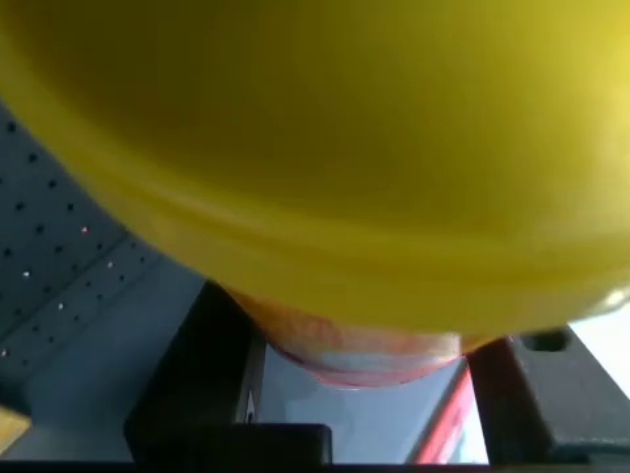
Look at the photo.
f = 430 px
What is the distance between the camera and pixel [24, 168]?
a. 100.2 cm
b. 14.3 cm
c. 52.4 cm
d. 27.4 cm
d

Tell me if pixel [103, 302] is farther away than pixel [40, 175].
a. Yes
b. No
a

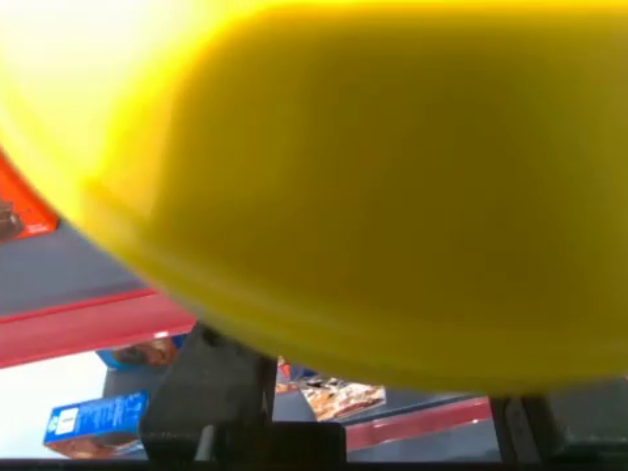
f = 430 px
What is the distance between the camera and pixel [94, 272]?
a. 7.2 cm
b. 15.1 cm
c. 3.5 cm
d. 31.5 cm
d

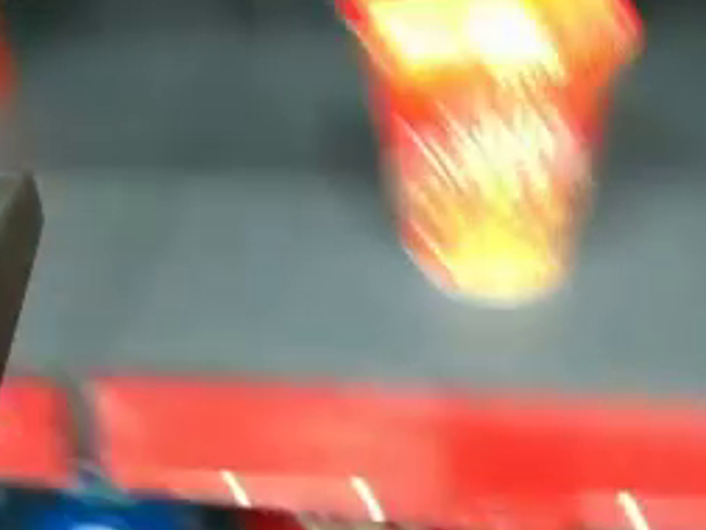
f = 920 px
What is the distance between the camera and pixel [126, 520]?
a. 29.8 cm
b. 59.8 cm
b

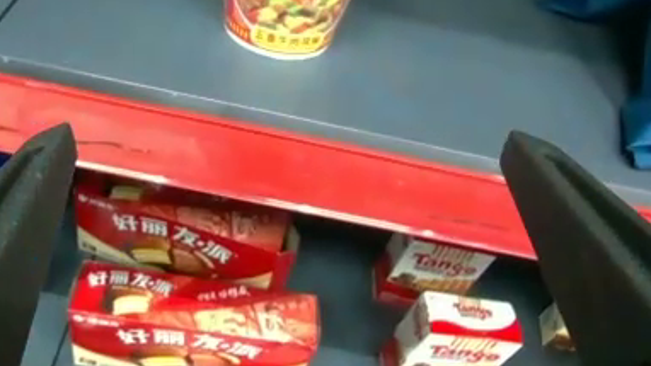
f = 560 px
What is the distance between the camera and pixel [87, 225]?
a. 38.0 cm
b. 59.1 cm
b

